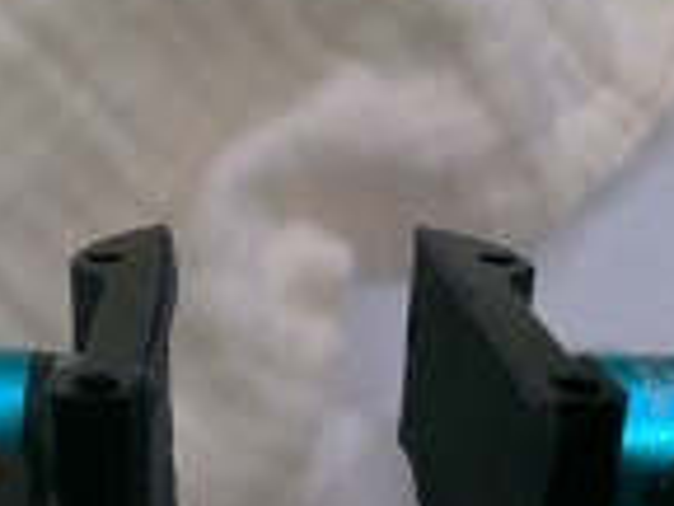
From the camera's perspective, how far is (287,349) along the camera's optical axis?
131mm

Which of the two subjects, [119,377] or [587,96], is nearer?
[119,377]

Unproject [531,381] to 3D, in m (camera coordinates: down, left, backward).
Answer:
(0.010, -0.014, -0.079)

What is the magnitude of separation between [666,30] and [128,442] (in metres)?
0.164

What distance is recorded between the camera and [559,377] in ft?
0.262

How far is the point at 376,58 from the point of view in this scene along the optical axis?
6.51 inches

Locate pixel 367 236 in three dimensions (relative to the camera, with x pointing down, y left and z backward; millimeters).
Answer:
(-3, -4, -160)

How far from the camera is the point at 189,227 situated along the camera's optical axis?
0.135 meters

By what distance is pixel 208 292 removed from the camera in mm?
129

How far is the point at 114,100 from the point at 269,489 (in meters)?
0.052

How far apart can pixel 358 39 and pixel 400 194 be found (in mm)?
25

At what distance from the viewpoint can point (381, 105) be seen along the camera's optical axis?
0.535 ft

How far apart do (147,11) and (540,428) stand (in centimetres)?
7.9

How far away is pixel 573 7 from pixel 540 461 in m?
0.137

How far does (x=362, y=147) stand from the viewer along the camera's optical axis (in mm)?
157

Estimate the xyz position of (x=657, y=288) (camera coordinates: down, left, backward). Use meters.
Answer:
(0.006, -0.052, -0.177)

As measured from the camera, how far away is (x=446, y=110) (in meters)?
0.170

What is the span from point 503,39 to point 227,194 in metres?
0.064

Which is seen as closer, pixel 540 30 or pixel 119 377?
pixel 119 377

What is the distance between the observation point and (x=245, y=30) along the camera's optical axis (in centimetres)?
14.4
